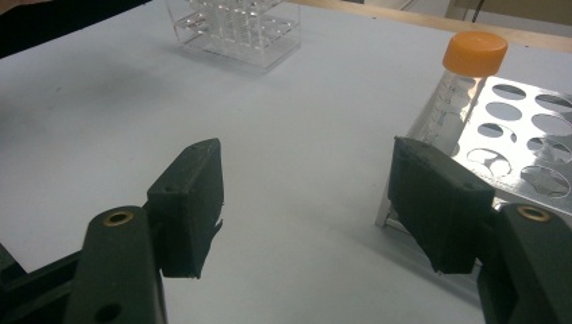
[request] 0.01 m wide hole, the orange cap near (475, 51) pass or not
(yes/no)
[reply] No
